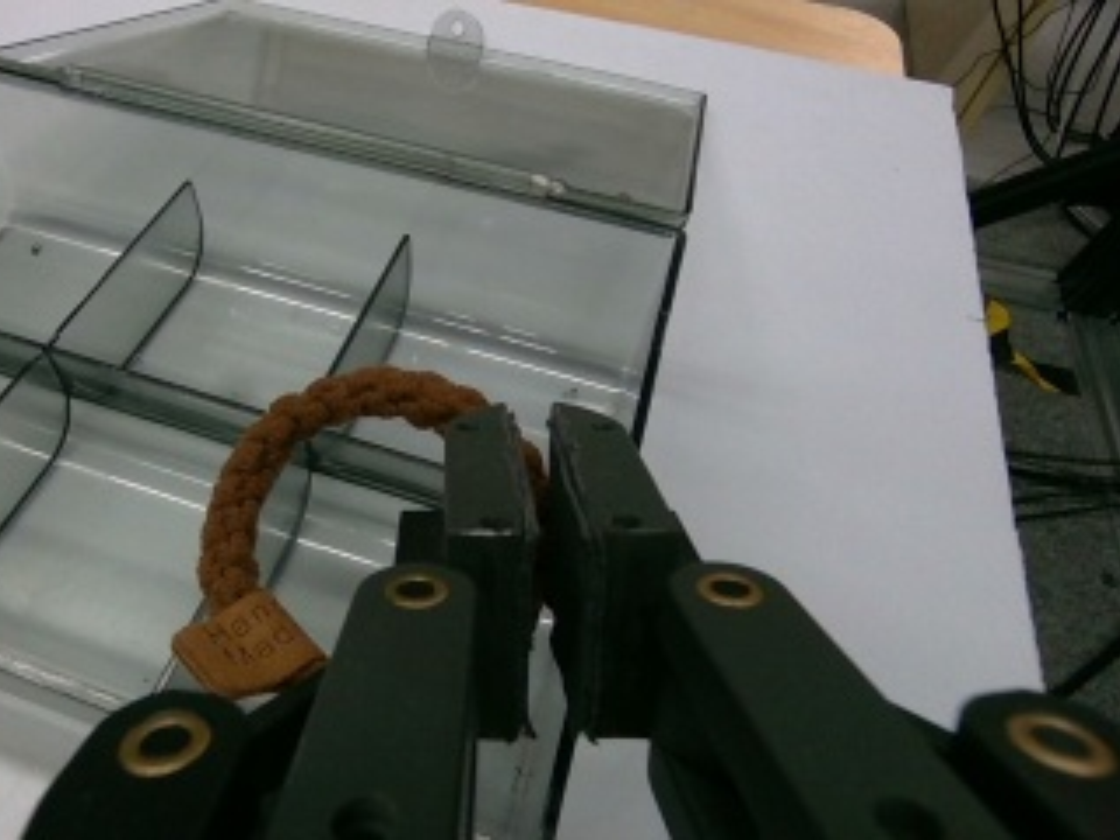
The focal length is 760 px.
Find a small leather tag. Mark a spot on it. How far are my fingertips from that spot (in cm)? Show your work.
Where the fingertips would meet: at (524, 464), depth: about 11.2 cm
Small leather tag: at (246, 652), depth: about 8.0 cm
Forward = object depth - fingertip depth = 8.0 - 11.2 = -3.2 cm
Right of the fingertips: about -3.2 cm
Down from the fingertips: about 1.8 cm
Straight-line distance = sqrt(forward^2 + right^2 + down^2) = sqrt((-3.2)^2 + (-3.2)^2 + 1.8^2) = 4.9 cm
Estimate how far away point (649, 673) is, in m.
0.076
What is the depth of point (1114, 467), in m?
0.977
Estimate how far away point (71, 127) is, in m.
0.192
